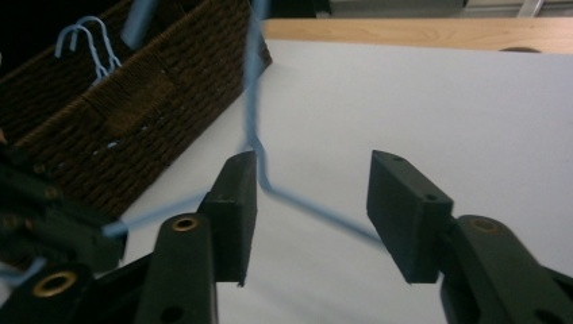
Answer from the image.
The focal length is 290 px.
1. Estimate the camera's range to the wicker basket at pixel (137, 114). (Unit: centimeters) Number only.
30.6
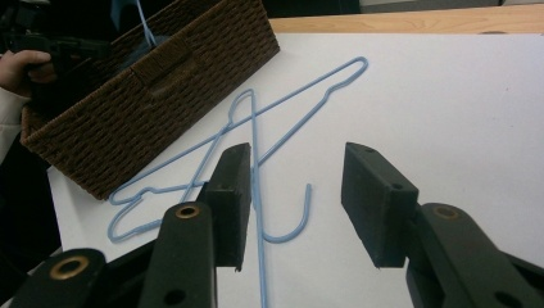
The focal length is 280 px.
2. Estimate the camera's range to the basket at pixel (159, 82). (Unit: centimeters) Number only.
38.3
